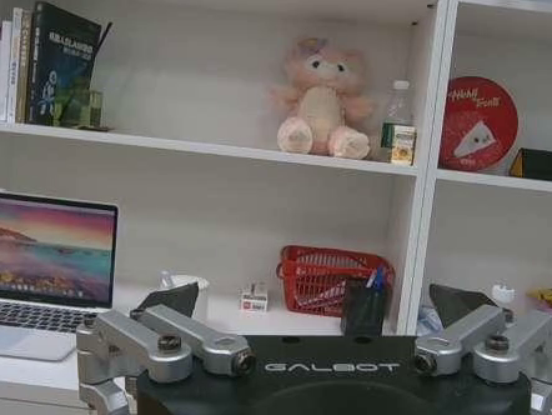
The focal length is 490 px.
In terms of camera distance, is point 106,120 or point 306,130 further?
point 106,120

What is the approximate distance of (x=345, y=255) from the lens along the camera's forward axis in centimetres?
121.1

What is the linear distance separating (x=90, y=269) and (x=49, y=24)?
1.731 ft

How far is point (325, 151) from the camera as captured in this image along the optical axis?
1061 millimetres

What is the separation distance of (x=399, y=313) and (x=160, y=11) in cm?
88.6

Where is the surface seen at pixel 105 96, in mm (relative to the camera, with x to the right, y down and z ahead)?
(-420, -274, 1205)

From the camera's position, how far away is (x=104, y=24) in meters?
1.183

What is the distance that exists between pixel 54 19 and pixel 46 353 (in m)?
0.692

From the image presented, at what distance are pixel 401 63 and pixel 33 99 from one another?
830 mm

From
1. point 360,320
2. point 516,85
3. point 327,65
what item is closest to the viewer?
point 360,320

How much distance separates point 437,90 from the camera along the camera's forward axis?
0.931 m

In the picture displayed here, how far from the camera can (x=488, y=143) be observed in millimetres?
1096

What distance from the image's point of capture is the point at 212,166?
3.977 ft

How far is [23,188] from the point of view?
1.239 meters

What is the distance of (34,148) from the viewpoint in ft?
4.040

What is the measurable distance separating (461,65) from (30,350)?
3.490ft

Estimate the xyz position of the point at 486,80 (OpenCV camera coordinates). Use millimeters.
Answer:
(480, -289, 1082)

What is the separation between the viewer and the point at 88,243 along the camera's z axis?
3.058 ft

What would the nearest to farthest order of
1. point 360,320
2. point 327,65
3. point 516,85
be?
point 360,320 → point 327,65 → point 516,85

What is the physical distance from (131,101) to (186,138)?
0.163 m

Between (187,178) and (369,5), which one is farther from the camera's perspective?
(187,178)

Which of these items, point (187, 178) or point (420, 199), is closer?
point (420, 199)

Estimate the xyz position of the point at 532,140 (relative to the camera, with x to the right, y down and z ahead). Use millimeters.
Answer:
(627, -164, 1163)
